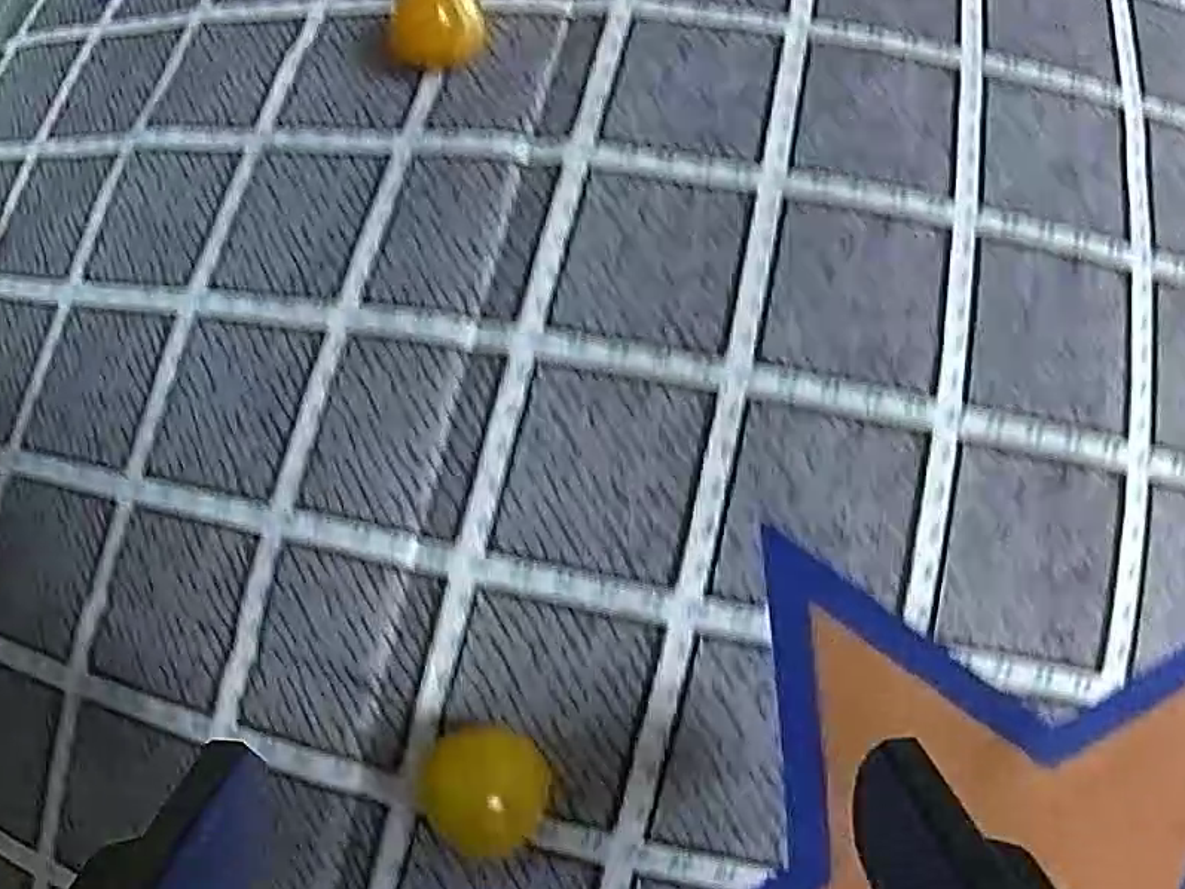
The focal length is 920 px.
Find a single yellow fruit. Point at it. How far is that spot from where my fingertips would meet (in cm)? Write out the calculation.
Where the fingertips would meet: at (568, 764), depth ≈ 12.9 cm
Single yellow fruit: at (486, 788), depth ≈ 13.9 cm
Forward = object depth − fingertip depth = 13.9 − 12.9 = 1.0 cm
Right of the fingertips ≈ -1.3 cm
Down from the fingertips ≈ 0.7 cm
Distance = √(forward² + right² + down²) = √(1.0² + (-1.3)² + 0.7²) = 1.8 cm
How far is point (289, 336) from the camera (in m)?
0.181
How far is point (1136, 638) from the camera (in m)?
0.140
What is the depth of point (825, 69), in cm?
17.4
